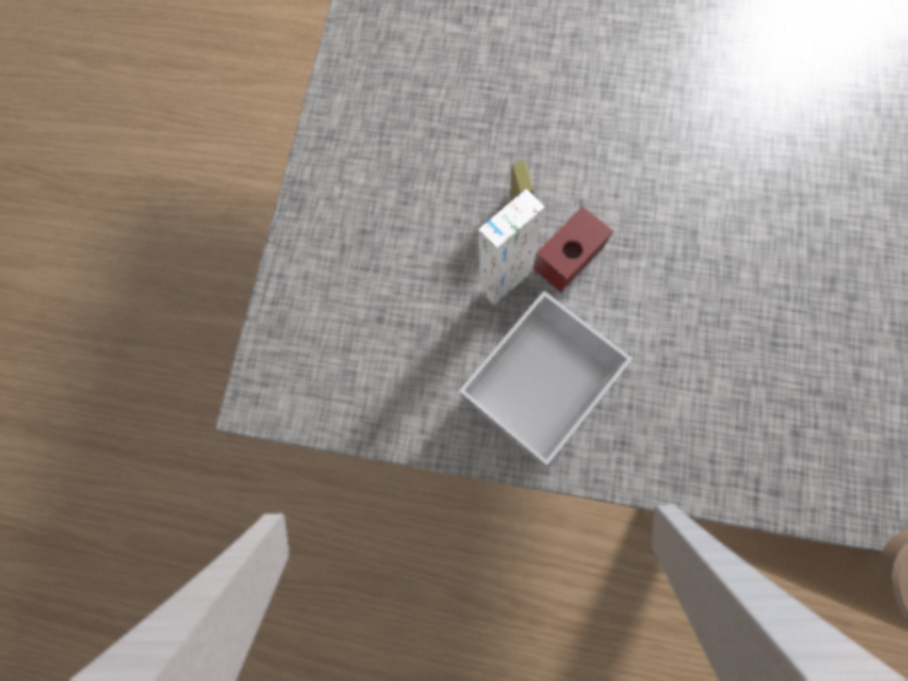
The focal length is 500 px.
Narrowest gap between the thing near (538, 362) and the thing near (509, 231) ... 33 millimetres
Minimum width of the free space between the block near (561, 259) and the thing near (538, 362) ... 28 millimetres
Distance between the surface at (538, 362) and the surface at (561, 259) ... 99 millimetres
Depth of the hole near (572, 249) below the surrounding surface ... 17 millimetres
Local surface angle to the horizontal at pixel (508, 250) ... 89°
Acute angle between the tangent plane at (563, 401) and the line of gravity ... 90°
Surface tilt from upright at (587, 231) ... 90°
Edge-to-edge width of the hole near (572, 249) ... 19 millimetres
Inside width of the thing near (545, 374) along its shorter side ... 88 millimetres
